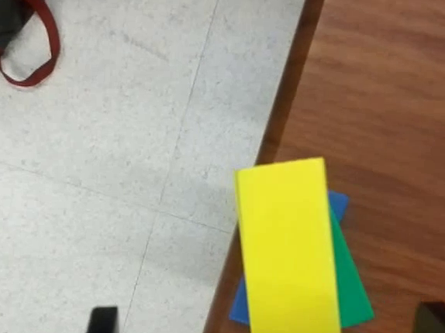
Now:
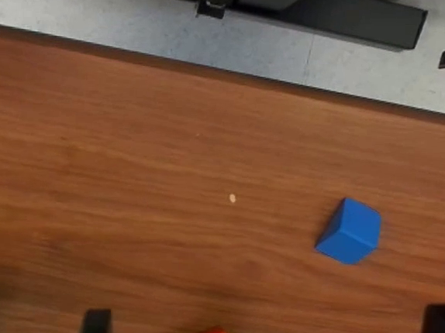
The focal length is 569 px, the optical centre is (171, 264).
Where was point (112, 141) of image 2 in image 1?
out of view
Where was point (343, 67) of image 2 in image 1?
out of view
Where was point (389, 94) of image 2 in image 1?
out of view
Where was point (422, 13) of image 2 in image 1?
out of view
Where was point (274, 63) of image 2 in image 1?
out of view
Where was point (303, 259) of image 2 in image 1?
out of view
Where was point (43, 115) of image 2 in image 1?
out of view
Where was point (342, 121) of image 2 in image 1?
out of view
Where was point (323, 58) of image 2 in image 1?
out of view
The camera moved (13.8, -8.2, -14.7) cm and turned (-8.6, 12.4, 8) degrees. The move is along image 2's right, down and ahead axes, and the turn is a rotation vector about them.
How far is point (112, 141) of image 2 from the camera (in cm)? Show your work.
Same point in image 1: out of view, so can't triangulate
Depth ≈ 36.4 cm
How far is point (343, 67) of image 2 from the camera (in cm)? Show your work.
Same point in image 1: out of view, so can't triangulate
Depth ≈ 107.3 cm
